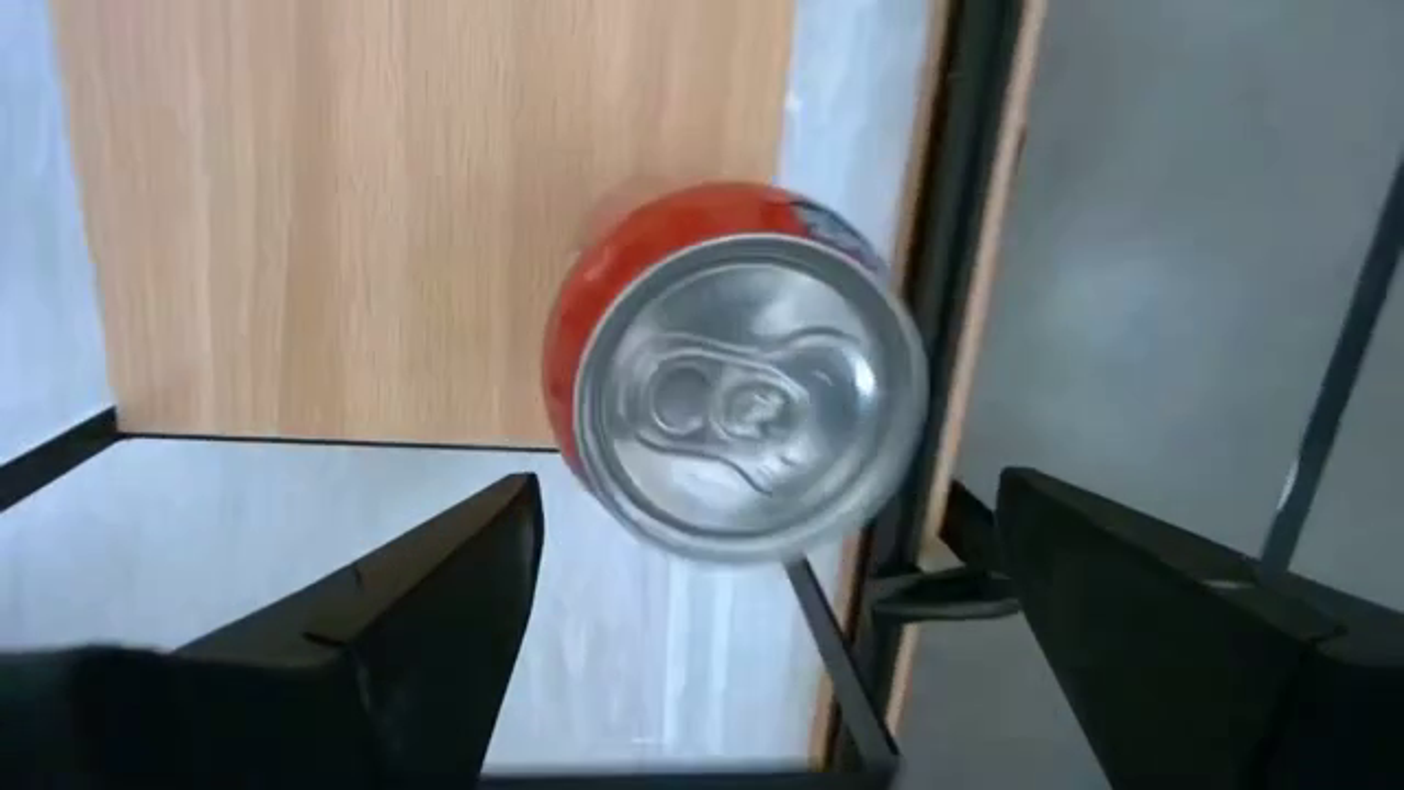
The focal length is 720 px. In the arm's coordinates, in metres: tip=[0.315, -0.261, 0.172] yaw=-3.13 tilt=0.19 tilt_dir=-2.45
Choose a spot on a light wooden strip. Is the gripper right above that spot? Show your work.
Light wooden strip: at (354, 154)
Where the gripper would land: (762, 501)
Error right in the image ≈ -0.093 m
Error up in the image ≈ 0.062 m
Image right, in the arm's axes = (cos(yaw), sin(yaw)) = (cos(-3.13), sin(-3.13)) = (-1.000, -0.012)
Image up, in the arm's axes = (-sin(yaw), cos(yaw)) = (0.012, -1.000)
Move = error right × image right + error up × image up = -0.093 × (-1.000, -0.012) + 0.062 × (0.012, -1.000) = (0.094, -0.061) m
New position = tip + move = (0.315, -0.261) + (0.094, -0.061) = (0.409, -0.322) m
Length of the move = √(0.094² + (-0.061)²) = 0.112 m
Lined up (within 0.02 m)? 0.112 ≥ 0.02, so no
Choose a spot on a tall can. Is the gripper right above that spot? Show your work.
Tall can: at (733, 360)
Where the gripper would land: (762, 501)
Error right in the image ≈ -0.004 m
Error up in the image ≈ 0.022 m
Image right, in the arm's axes = (cos(yaw), sin(yaw)) = (cos(-3.13), sin(-3.13)) = (-1.000, -0.012)
Image up, in the arm's axes = (-sin(yaw), cos(yaw)) = (0.012, -1.000)
Move = error right × image right + error up × image up = -0.004 × (-1.000, -0.012) + 0.022 × (0.012, -1.000) = (0.004, -0.022) m
New position = tip + move = (0.315, -0.261) + (0.004, -0.022) = (0.319, -0.283) m
Length of the move = √(0.004² + (-0.022)²) = 0.022 m
Lined up (within 0.02 m)? 0.022 ≥ 0.02, so no
